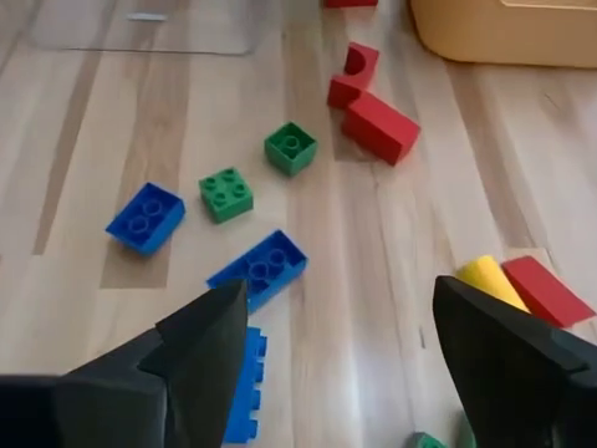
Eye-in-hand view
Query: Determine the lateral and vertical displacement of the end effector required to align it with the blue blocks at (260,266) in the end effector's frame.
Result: 0.04 m left / 0.07 m down
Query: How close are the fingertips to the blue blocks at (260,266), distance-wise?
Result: 0.18 m
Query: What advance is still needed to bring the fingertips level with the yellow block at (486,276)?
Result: 0.16 m
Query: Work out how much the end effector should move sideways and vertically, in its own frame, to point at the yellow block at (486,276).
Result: 0.12 m right / 0.08 m down
